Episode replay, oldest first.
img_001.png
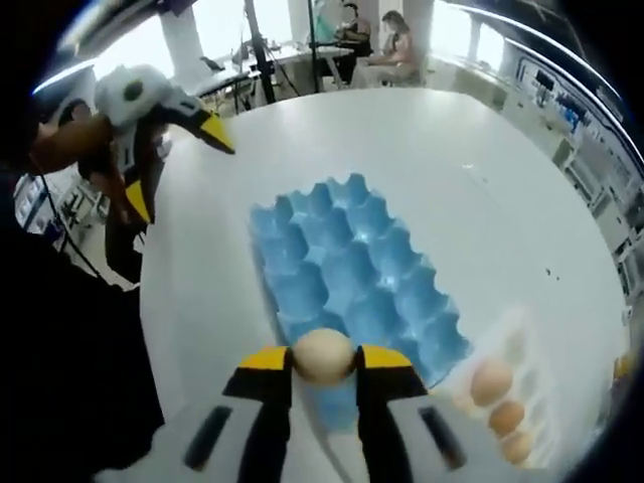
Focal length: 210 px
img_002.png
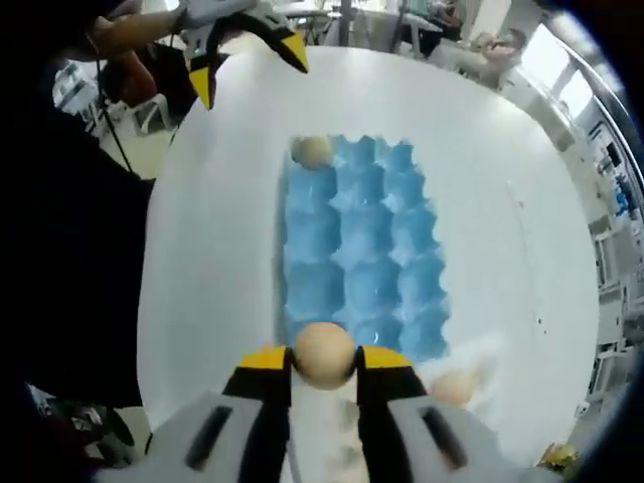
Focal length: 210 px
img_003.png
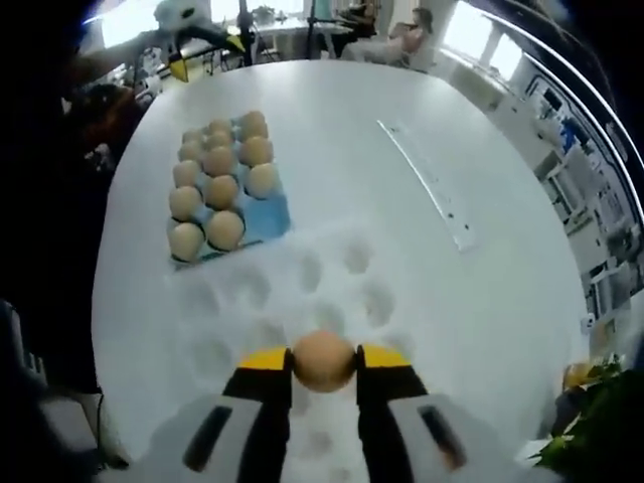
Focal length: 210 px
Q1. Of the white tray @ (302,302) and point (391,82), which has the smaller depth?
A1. the white tray @ (302,302)

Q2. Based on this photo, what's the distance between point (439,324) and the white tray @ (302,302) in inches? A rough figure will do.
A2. about 6 inches

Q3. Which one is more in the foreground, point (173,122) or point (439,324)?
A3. point (439,324)

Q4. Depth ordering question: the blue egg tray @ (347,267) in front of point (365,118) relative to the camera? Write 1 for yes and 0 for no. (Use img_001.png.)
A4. 1

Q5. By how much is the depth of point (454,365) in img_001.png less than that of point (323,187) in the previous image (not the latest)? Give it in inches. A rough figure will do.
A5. 3 inches

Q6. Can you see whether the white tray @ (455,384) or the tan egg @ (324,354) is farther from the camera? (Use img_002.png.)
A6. the white tray

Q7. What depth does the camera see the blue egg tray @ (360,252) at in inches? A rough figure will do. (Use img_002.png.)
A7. about 7 inches

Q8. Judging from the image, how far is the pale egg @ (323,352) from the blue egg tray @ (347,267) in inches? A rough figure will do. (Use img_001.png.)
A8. about 4 inches

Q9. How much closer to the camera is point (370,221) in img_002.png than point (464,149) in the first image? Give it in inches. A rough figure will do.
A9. 6 inches

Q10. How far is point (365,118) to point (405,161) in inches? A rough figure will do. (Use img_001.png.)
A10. about 7 inches

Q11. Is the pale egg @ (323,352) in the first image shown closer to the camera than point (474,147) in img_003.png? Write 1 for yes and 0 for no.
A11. 1

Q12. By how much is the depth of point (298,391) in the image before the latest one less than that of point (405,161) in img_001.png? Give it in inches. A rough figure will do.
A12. 7 inches

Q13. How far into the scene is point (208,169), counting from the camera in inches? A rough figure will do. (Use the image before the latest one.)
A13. about 9 inches

